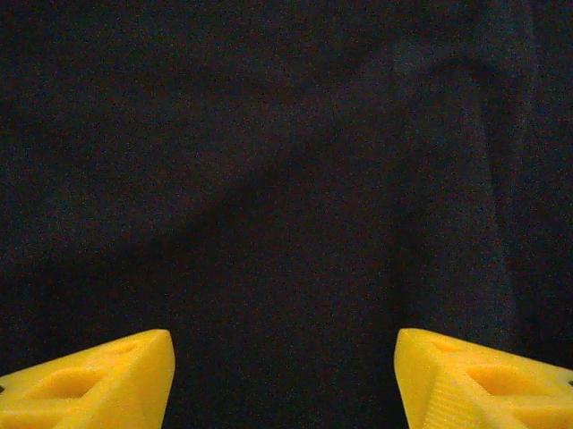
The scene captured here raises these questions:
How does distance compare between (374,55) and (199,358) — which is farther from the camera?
(374,55)

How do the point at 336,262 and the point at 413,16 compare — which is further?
the point at 413,16

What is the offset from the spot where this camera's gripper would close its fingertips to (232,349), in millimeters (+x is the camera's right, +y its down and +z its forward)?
(-19, 15, 40)

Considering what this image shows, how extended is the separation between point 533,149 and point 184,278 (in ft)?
0.632

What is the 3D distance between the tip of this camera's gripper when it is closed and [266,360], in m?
0.048

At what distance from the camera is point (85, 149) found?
12.8 centimetres

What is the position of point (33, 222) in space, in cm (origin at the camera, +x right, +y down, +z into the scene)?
(-8.6, 0.2, 12.1)

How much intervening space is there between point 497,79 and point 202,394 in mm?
210

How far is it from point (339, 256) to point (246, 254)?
0.039 metres

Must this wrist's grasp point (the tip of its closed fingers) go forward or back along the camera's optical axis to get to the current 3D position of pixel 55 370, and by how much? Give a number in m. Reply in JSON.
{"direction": "back", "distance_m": 0.024}

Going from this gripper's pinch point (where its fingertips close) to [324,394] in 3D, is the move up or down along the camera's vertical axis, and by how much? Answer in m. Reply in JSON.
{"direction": "down", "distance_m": 0.037}

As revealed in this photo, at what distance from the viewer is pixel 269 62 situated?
0.153 m

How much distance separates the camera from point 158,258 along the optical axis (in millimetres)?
131

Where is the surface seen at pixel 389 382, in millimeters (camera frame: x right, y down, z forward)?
(46, 72, 150)

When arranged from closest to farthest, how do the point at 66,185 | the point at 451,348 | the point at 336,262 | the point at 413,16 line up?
the point at 451,348
the point at 66,185
the point at 336,262
the point at 413,16

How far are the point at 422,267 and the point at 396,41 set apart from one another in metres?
0.111

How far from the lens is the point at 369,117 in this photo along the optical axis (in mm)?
162

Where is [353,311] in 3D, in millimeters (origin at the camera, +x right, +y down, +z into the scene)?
(30, 40, 147)

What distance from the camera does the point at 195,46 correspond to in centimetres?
14.4

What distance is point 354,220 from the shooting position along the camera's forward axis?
0.153 m

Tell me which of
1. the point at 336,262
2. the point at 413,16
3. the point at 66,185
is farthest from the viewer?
the point at 413,16

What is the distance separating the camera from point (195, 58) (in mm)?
144

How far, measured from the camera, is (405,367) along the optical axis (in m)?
0.088

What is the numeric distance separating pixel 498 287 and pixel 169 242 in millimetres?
154

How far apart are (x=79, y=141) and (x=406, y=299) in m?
0.148

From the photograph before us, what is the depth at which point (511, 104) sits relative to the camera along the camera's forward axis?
188 millimetres

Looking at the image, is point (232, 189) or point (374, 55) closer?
point (232, 189)
